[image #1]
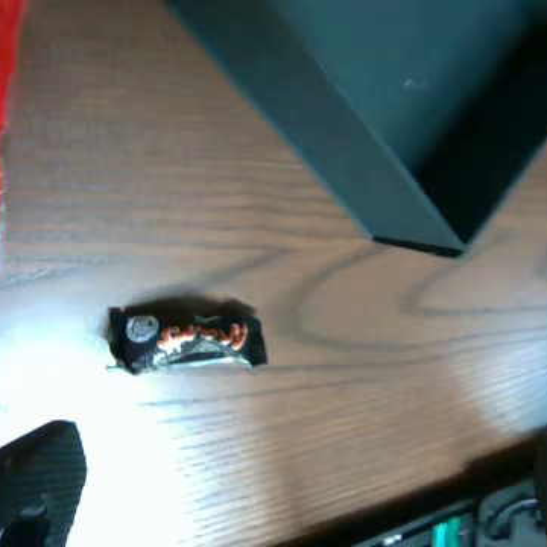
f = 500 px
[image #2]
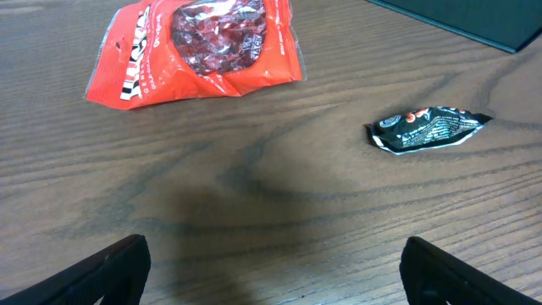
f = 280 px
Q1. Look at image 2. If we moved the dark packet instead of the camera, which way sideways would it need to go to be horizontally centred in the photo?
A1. Left

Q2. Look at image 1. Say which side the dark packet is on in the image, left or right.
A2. Left

